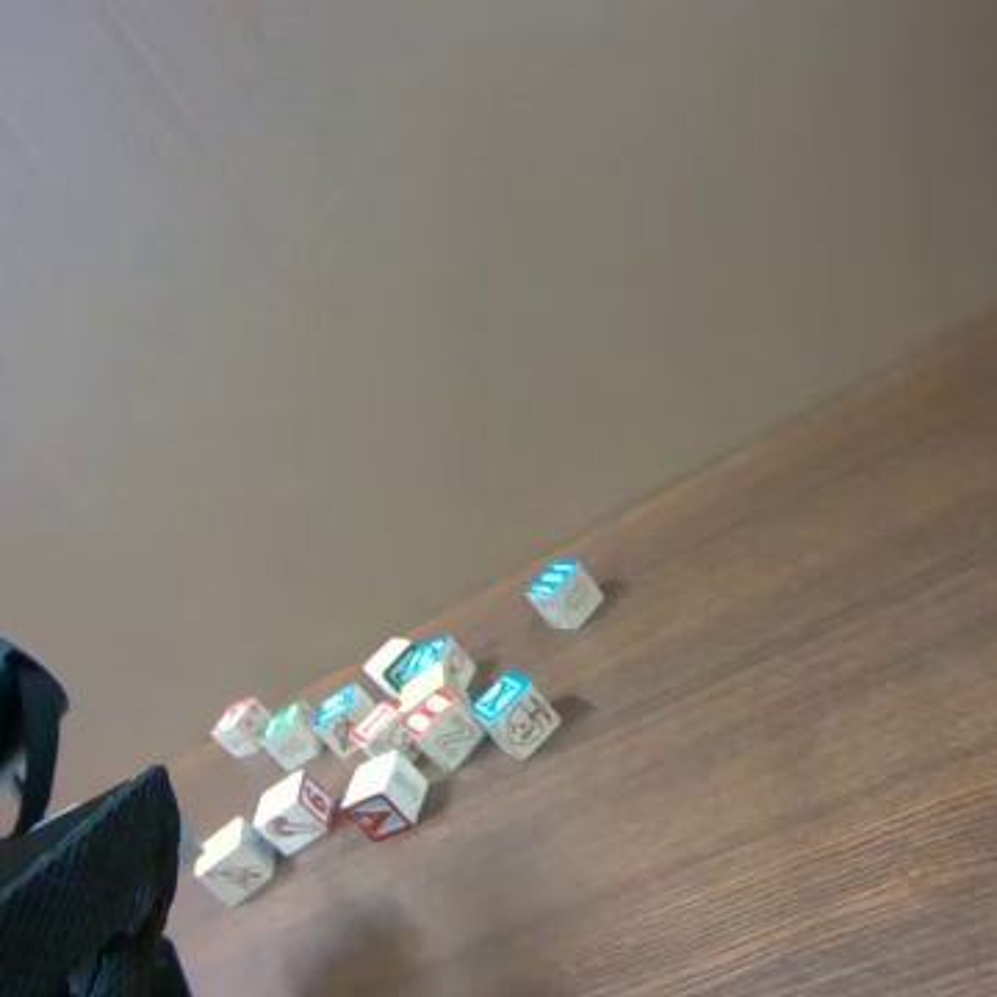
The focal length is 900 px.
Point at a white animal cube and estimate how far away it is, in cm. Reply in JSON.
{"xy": [513, 707], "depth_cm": 45.9}
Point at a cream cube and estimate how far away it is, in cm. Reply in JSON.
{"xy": [236, 868], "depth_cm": 50.6}
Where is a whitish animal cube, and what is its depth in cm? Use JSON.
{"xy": [560, 591], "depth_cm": 54.5}
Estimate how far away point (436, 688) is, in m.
0.52
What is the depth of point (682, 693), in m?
0.43
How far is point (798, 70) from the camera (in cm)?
52.5
